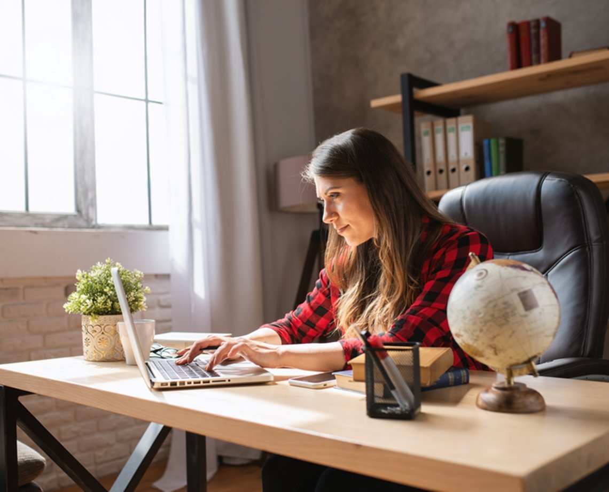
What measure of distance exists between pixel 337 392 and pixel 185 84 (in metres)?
2.15

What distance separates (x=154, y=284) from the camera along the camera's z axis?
2836mm

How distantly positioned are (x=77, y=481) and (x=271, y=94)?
2304 millimetres

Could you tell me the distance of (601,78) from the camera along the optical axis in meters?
2.52

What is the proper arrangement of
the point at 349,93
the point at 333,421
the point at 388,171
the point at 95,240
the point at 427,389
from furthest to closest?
the point at 349,93 > the point at 95,240 > the point at 388,171 > the point at 427,389 > the point at 333,421

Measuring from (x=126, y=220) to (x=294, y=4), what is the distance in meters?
1.53

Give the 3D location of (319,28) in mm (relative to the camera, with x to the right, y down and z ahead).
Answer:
(82, -1215, 3584)

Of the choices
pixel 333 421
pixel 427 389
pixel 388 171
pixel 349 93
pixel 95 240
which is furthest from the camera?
pixel 349 93

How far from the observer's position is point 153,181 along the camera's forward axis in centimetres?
302

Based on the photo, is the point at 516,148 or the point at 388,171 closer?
the point at 388,171

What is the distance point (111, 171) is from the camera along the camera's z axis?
2.88 m

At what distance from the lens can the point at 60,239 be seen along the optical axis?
2.51m

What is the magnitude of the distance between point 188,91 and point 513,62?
4.59 ft

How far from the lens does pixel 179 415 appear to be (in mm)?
938

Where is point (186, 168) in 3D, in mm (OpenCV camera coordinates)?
(-525, -345, 2844)

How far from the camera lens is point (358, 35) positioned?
11.2 feet

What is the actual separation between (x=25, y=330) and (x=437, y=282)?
1.74 metres

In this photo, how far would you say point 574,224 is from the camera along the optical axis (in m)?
1.61

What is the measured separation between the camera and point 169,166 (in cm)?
283

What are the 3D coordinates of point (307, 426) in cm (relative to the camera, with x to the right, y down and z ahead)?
(0, 22, 80)

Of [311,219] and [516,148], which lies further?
[311,219]

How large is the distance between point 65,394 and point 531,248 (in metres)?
1.20
